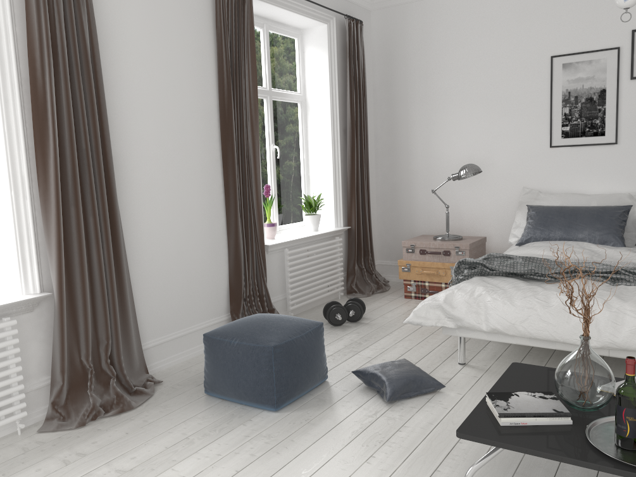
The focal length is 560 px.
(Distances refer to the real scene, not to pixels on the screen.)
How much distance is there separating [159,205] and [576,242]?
3.19 meters

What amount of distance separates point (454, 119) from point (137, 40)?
129 inches

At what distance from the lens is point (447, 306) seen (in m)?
3.39

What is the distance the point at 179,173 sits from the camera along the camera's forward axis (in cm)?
377

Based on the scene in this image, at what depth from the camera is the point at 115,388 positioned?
3.07 meters

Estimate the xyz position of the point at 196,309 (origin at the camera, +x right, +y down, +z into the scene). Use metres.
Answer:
(-0.85, 0.50, 3.94)

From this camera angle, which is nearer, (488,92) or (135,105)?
(135,105)

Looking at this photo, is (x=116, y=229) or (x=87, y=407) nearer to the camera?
(x=87, y=407)

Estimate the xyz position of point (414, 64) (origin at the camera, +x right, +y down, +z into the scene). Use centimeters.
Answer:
(98, -178, 575)

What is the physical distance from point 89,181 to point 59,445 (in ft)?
4.40

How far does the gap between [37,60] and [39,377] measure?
1647 mm

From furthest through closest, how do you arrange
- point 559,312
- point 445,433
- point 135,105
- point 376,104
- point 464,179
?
point 376,104 → point 464,179 → point 135,105 → point 559,312 → point 445,433

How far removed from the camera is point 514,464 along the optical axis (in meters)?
2.36

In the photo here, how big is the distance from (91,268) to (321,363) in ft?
4.57

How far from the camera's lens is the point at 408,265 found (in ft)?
17.3

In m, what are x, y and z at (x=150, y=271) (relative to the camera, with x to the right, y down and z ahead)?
(-1.07, 0.21, 3.59)

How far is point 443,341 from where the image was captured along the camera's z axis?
403cm

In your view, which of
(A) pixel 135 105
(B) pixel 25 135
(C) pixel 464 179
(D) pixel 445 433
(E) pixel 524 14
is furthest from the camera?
(C) pixel 464 179

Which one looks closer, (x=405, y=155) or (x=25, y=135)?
(x=25, y=135)

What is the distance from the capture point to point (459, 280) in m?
3.68

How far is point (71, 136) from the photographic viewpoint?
2923 mm

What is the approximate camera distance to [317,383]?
3.22 meters

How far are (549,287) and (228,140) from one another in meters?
2.38
